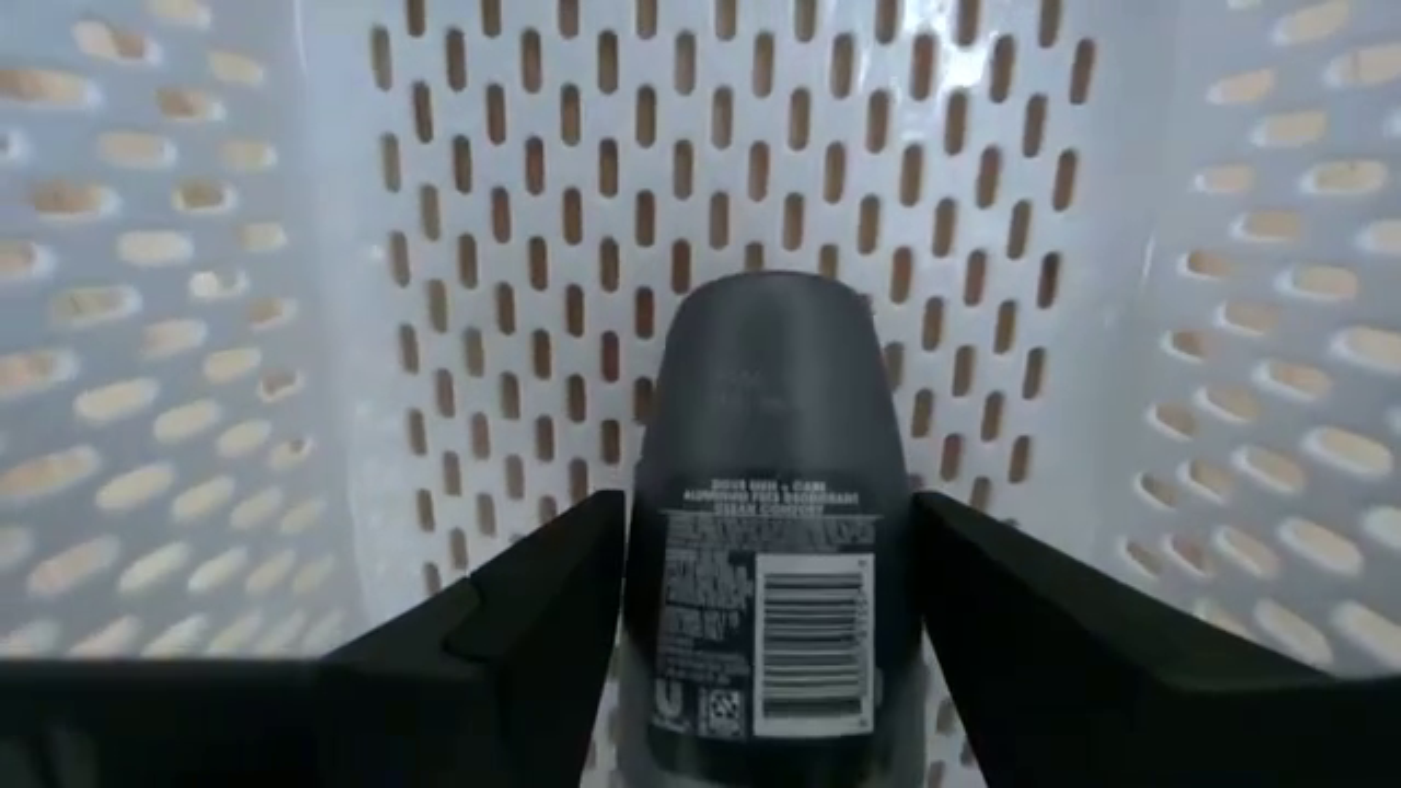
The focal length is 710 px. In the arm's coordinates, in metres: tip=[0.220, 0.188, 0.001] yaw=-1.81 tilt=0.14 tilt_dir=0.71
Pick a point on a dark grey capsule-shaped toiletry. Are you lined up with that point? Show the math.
Dark grey capsule-shaped toiletry: pixel (765, 504)
Going straight down, the gripper lands at: (770, 517)
Offset right in the picture ≈ -0.001 m
Offset up in the picture ≈ 0.011 m
Picture right, in the arm's axes = (cos(yaw), sin(yaw)) = (cos(-1.81), sin(-1.81)) = (-0.237, -0.972)
Picture up, in the arm's axes = (-sin(yaw), cos(yaw)) = (0.972, -0.237)
Move = offset right × picture right + offset up × picture up = -0.001 × (-0.237, -0.972) + 0.011 × (0.972, -0.237) = (0.011, -0.002) m
Goal = tip + move = (0.220, 0.188) + (0.011, -0.002) = (0.231, 0.186) m
Length of the move = √(0.011² + (-0.002)²) = 0.011 m
Lined up (within 0.02 m)? 0.011 < 0.02, so yes
